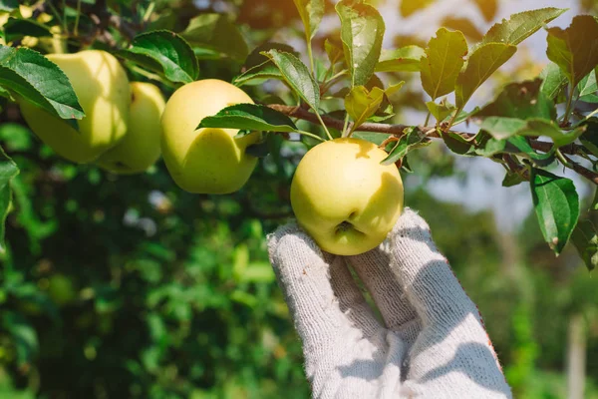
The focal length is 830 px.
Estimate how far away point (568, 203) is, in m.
0.492
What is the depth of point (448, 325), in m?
0.599
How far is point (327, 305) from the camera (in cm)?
63.4
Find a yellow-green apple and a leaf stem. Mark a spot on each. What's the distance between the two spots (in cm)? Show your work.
Yellow-green apple: pixel (346, 196), depth ~ 55.7 cm
Leaf stem: pixel (568, 107), depth ~ 52.8 cm
Difference across the image ~ 15.0 cm
Depth difference = 55.7 - 52.8 = 2.9 cm
Distance = sqrt(difference across the image**2 + depth difference**2) = sqrt(15.0**2 + 2.9**2) = 15.3 cm
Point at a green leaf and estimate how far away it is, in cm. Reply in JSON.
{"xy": [529, 129], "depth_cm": 46.2}
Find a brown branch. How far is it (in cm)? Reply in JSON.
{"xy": [400, 128], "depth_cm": 57.1}
